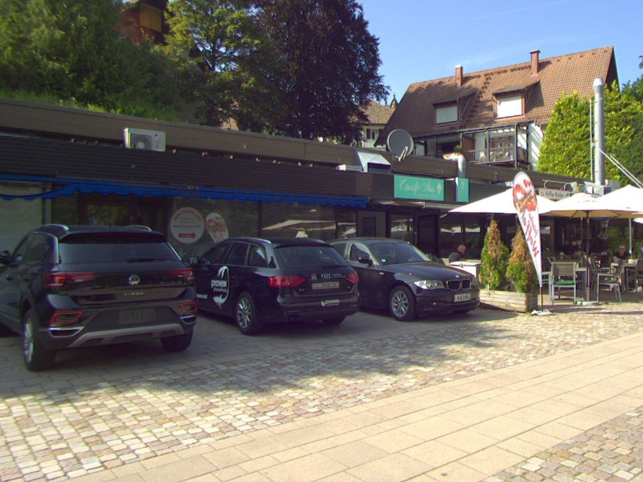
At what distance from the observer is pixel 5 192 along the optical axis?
11.3m

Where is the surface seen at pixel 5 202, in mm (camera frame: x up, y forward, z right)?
(720, 11330, -6113)

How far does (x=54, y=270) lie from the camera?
19.8 ft

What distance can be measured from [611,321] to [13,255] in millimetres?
9212

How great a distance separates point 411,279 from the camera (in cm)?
943

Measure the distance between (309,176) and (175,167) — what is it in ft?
10.8

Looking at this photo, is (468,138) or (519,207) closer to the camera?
(519,207)

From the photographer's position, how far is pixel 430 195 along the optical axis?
15.8m

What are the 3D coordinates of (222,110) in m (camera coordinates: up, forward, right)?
(7.98, 35.48, -6.19)

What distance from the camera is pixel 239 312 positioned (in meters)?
8.62

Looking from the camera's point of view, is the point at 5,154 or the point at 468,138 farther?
the point at 468,138

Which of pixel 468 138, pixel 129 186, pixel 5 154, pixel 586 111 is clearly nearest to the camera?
pixel 5 154

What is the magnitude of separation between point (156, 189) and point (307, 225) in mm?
6244

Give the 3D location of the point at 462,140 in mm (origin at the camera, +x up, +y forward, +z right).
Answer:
(7155, 39732, 10395)

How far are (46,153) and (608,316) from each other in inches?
411

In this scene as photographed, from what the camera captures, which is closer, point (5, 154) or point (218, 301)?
point (218, 301)

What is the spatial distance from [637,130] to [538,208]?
76.8 feet

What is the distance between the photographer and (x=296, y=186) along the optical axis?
521 inches

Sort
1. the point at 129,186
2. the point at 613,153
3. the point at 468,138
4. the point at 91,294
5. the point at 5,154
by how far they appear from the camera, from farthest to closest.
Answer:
1. the point at 468,138
2. the point at 613,153
3. the point at 129,186
4. the point at 5,154
5. the point at 91,294

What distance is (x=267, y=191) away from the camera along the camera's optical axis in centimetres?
1278

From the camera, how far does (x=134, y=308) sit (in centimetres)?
626

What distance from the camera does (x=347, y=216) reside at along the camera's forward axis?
19226mm

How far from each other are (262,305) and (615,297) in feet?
29.0
